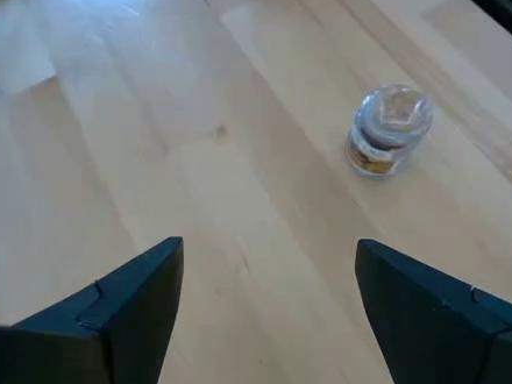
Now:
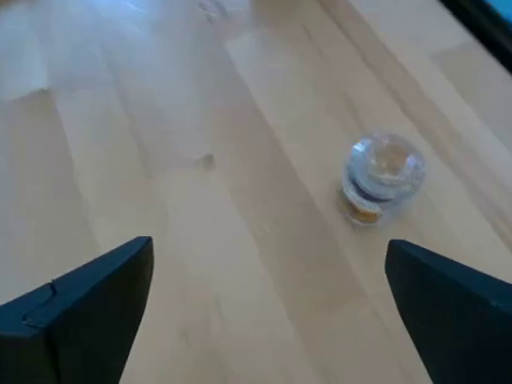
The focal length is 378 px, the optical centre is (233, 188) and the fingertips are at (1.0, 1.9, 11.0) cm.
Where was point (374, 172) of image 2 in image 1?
[384, 119]
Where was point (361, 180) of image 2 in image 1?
[372, 129]
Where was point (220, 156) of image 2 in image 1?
[232, 126]
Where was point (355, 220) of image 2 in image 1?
[367, 172]
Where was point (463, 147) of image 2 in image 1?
[461, 94]
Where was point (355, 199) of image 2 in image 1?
[367, 149]
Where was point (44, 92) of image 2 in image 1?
[52, 80]
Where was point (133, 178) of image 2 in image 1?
[148, 155]
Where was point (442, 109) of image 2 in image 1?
[437, 61]
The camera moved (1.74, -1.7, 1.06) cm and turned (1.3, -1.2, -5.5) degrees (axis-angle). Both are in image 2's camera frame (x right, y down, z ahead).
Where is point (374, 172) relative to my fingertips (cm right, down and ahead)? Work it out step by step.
Match in image 1: (384, 119)
Lens distortion: small
Without the rotation = (384, 119) rotated by (-1.3, 1.2, 5.5) degrees = (398, 142)
Parallax in y = 142 - 172 = -30 px
Pixels from centre = 142 - 188 = -46 px
Depth = (focal length · move down - pixels from centre · move ahead) / parallax = (378 · (-1.7) - (-46) · 1.06) / (-30) = (-642.6 - (-48.76)) / (-30) = -593.84 / (-30) = 19.8 cm
Right of the camera = (x - centre x) · depth / focal length = (374 - 233) · 19.8 / 378 = 7.4 cm
Down from the camera = (y - centre y) · depth / focal length = (172 - 188) · 19.8 / 378 = -0.8 cm
From the fingertips = (right, down, depth) - fingertips = (7.4, -0.8, 19.8) - (1.0, 1.9, 11.0) = (6.4, -2.7, 8.8) cm
Between the fingers? no
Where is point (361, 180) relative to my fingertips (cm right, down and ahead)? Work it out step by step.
Match in image 1: (372, 129)
Lens distortion: small
Without the rotation = (372, 129) rotated by (-1.3, 1.2, 5.5) degrees = (385, 151)
Parallax in y = 151 - 180 = -29 px
Pixels from centre = 151 - 188 = -37 px
Depth = (focal length · move down - pixels from centre · move ahead) / parallax = (378 · (-1.7) - (-37) · 1.06) / (-29) = (-642.6 - (-39.22)) / (-29) = -603.38 / (-29) = 20.8 cm
Right of the camera = (x - centre x) · depth / focal length = (361 - 233) · 20.8 / 378 = 7.0 cm
Down from the camera = (y - centre y) · depth / focal length = (180 - 188) · 20.8 / 378 = -0.4 cm
From the fingertips = (right, down, depth) - fingertips = (7.0, -0.4, 20.8) - (1.0, 1.9, 11.0) = (6.0, -2.3, 9.8) cm
Between the fingers? no
